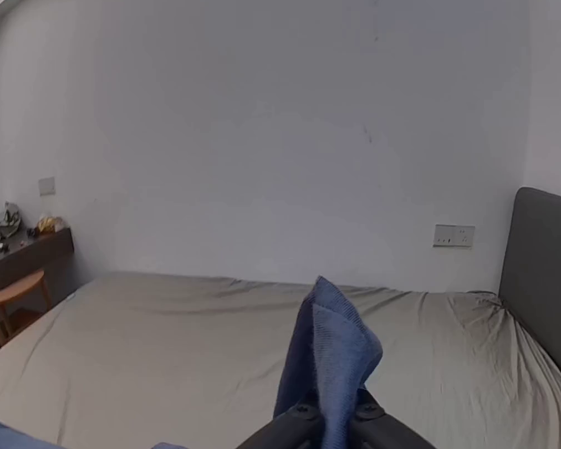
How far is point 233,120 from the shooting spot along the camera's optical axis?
127.8 cm

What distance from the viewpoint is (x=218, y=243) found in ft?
4.682

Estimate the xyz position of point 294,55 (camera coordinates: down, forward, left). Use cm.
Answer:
(-67.8, 116.2, -2.9)

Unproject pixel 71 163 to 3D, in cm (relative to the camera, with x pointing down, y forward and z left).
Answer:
(-35.8, 152.4, 117.3)

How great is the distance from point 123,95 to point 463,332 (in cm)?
178.6

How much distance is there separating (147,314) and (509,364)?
131.3 centimetres

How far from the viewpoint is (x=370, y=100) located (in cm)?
113.9

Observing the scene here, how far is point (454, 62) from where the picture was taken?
1016 millimetres

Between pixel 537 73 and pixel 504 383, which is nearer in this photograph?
pixel 504 383

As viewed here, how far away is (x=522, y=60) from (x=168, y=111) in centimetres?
153.4

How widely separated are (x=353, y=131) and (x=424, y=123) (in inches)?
11.14

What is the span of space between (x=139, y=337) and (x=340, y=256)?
858 mm

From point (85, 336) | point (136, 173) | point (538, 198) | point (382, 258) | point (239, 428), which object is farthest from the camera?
point (136, 173)

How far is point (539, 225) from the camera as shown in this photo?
0.850 metres

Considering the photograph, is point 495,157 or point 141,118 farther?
point 141,118

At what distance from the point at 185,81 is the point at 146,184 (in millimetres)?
503

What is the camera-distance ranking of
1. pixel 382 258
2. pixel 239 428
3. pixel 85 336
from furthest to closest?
pixel 382 258, pixel 85 336, pixel 239 428

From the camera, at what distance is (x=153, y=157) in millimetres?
1398

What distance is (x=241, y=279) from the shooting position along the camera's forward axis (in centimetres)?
144.1

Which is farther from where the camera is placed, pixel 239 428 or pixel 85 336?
pixel 85 336

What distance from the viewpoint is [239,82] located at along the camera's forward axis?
1236 mm

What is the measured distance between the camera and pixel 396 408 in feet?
2.114

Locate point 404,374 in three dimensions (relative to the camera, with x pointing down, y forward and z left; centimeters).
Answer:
(42.1, 76.2, -33.9)
